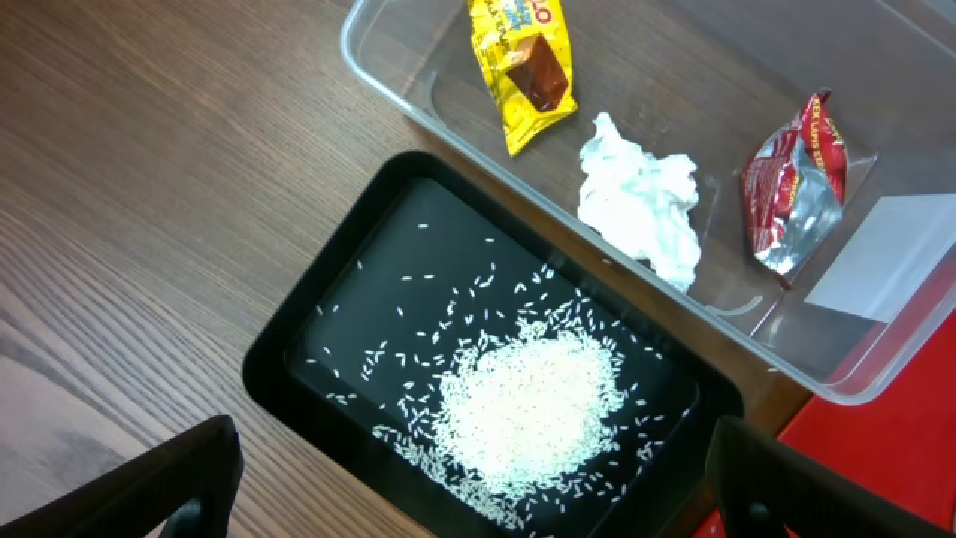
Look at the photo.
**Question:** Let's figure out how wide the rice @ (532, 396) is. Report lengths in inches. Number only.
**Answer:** 5.2

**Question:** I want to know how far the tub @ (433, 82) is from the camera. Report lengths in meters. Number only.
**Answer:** 0.328

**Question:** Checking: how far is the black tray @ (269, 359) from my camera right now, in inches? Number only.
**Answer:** 13.0

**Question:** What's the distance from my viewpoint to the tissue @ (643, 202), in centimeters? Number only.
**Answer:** 29.3

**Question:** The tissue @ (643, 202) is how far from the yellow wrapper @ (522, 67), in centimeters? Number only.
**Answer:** 10.8

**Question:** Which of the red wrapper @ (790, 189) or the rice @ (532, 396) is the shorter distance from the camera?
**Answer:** red wrapper

